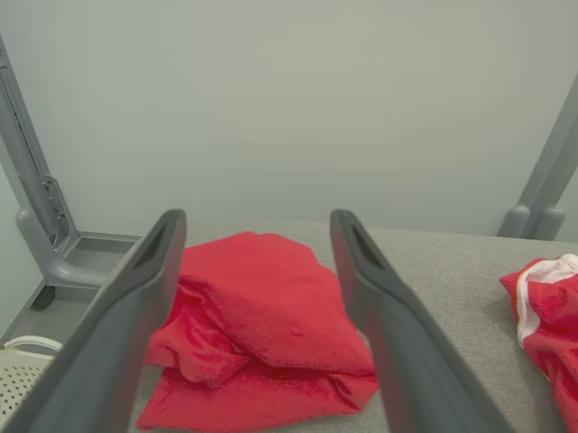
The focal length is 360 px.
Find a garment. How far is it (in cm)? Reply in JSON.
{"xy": [259, 348], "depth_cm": 23.1}
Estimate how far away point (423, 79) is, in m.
0.566
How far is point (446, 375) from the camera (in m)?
0.060
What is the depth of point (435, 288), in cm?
34.7
